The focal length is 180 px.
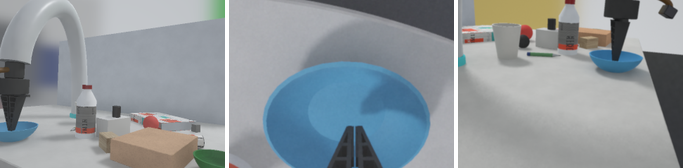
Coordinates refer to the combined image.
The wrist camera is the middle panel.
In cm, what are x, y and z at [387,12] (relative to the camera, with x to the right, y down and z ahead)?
(23.7, -37.3, 87.7)

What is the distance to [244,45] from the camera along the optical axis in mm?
137

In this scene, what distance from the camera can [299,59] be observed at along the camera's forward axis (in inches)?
5.60

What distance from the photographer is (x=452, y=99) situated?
157 millimetres

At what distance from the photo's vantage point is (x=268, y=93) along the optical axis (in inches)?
6.28

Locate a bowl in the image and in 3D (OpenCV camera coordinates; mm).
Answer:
[338,103], at (-2, 17, 156)

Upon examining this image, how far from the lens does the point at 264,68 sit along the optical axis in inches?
5.78

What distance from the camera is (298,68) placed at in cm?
14.6

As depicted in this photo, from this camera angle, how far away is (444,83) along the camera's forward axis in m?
0.15

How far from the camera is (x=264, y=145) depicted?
196 millimetres
